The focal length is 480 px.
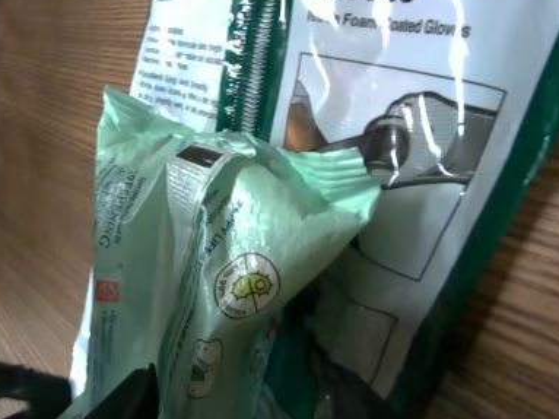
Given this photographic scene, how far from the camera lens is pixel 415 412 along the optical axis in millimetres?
109

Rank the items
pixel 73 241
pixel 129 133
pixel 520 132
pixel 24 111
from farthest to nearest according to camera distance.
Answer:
1. pixel 24 111
2. pixel 73 241
3. pixel 129 133
4. pixel 520 132

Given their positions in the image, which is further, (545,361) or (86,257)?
(86,257)

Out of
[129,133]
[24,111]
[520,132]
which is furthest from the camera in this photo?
[24,111]

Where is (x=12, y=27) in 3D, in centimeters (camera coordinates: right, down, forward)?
(-16.9, -11.5, 28.7)

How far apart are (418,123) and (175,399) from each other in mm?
74

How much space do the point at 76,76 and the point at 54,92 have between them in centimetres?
2.6

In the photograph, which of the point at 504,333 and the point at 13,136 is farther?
the point at 13,136

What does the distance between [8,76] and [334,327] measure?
0.284 metres

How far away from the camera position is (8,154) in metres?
0.289

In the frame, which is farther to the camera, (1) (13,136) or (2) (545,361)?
(1) (13,136)

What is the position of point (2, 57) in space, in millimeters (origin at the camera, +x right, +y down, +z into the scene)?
(-183, -100, 299)

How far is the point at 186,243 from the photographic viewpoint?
9.3 centimetres

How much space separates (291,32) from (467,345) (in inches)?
3.21

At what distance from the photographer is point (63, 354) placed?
23.3 cm

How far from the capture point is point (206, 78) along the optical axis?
138 millimetres

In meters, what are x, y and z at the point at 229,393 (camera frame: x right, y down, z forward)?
(-0.011, 0.040, 0.102)

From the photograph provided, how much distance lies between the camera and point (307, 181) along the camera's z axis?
93 mm

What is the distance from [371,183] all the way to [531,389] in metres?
0.051

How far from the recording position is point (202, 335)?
89 millimetres

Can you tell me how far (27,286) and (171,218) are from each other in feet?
0.704

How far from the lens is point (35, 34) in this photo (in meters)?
0.262

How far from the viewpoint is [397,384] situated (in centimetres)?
10.1
